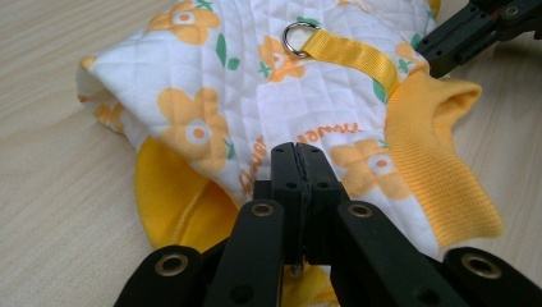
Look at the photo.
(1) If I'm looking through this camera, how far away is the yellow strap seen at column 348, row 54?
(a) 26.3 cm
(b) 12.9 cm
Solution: b
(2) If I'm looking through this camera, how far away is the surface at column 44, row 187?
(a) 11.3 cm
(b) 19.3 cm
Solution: a
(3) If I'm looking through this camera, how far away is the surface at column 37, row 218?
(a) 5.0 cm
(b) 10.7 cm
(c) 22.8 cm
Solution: b
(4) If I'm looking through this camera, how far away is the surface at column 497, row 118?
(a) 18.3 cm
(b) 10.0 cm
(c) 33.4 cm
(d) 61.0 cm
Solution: a
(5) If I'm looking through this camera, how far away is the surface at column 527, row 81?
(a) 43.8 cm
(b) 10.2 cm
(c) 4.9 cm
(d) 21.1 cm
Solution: d
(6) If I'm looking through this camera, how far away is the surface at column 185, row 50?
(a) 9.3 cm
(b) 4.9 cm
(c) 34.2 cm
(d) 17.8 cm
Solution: a
